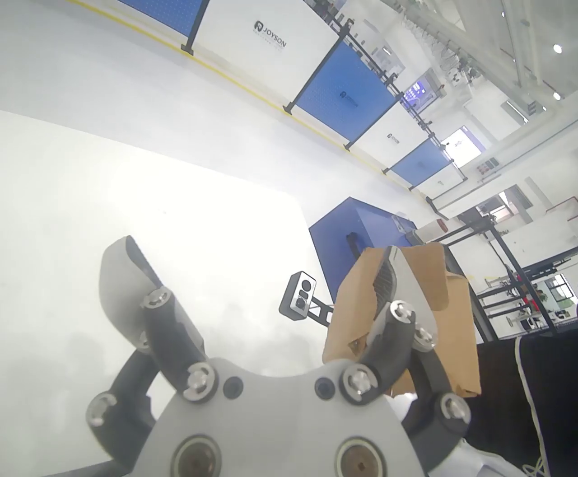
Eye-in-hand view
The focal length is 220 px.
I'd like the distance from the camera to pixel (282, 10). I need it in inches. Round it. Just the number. 87
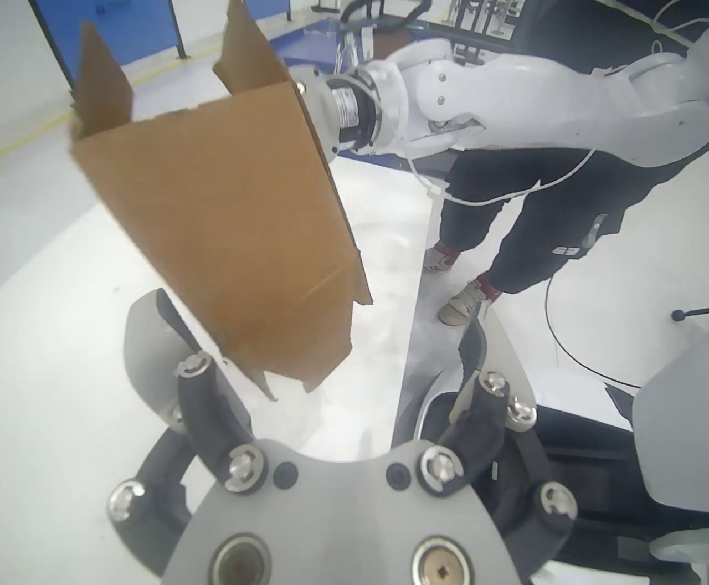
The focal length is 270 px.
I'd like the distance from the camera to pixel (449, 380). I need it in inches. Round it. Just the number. 29
